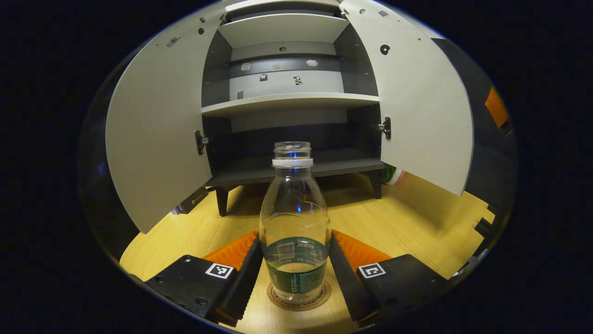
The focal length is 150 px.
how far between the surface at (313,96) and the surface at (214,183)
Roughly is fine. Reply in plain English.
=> The 3D distance between the surface at (313,96) and the surface at (214,183) comes to 32 cm.
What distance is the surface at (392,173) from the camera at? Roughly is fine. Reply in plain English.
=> From the viewpoint of this photo, the surface at (392,173) is 43 cm away.
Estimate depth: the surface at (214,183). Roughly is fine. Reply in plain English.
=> Seen from the camera, the surface at (214,183) lies at a depth of 31 cm.
